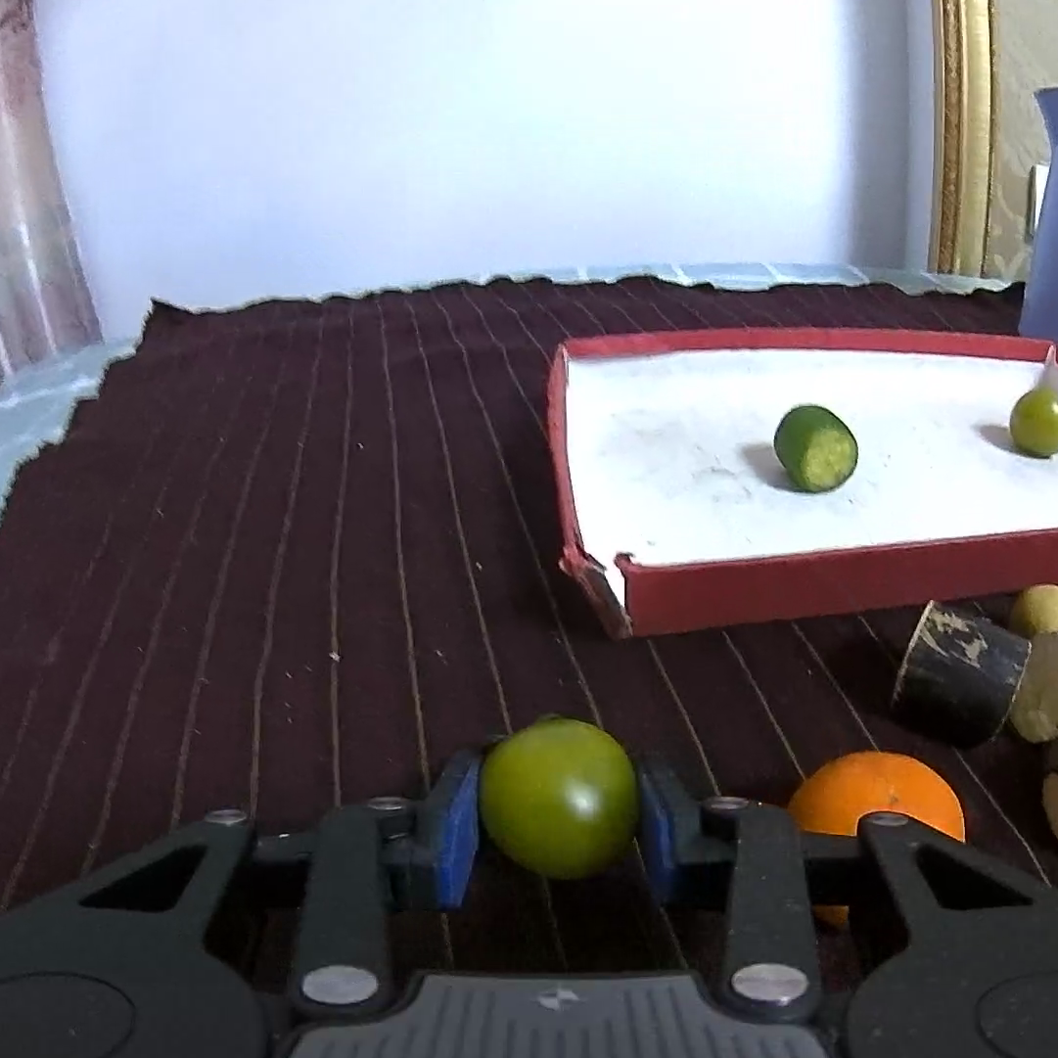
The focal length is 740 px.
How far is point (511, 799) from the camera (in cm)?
13.4
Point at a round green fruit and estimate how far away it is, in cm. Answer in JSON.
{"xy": [558, 797], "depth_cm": 13.0}
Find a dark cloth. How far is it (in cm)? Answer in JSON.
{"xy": [251, 529], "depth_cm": 30.8}
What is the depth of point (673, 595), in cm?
21.7
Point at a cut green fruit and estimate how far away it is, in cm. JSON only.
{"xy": [815, 446], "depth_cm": 28.5}
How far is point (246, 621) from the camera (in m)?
0.255
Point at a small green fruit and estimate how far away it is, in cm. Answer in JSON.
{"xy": [1040, 423], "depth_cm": 30.1}
